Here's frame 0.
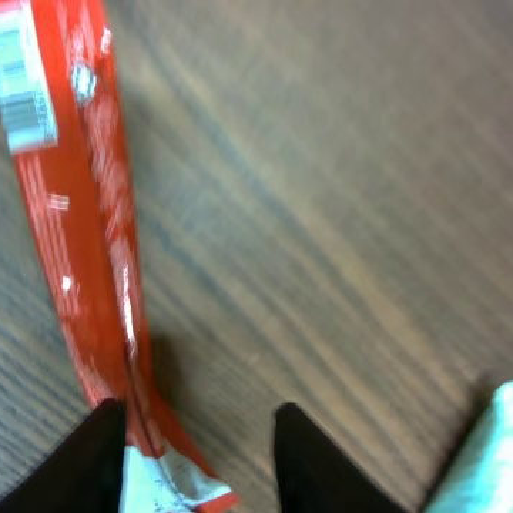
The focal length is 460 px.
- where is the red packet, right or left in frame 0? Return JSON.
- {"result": "left"}
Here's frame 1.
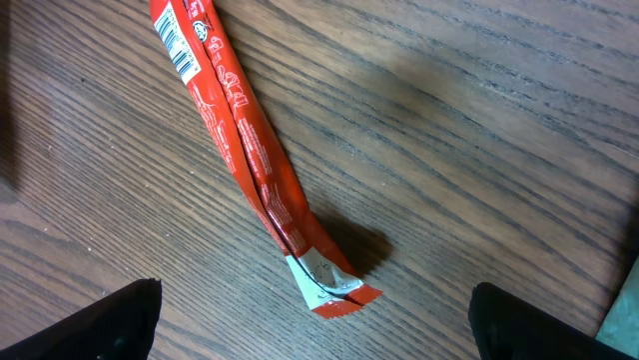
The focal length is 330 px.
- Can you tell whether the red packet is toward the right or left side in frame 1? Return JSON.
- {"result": "left"}
